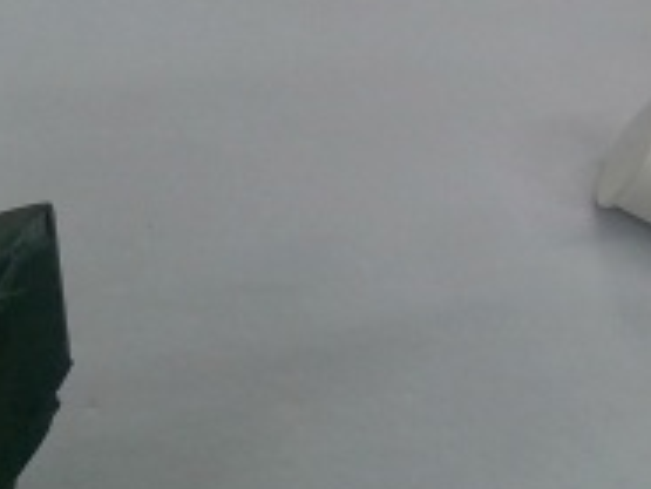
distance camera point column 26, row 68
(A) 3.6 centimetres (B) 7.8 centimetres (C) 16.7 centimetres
C
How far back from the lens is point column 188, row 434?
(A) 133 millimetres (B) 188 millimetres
A
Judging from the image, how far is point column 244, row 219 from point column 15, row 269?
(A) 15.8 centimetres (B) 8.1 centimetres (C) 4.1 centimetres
B
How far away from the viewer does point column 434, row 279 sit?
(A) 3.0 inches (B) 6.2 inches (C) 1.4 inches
B
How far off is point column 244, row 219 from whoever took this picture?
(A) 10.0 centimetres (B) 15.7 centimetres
B
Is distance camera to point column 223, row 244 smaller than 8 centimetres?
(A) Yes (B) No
B
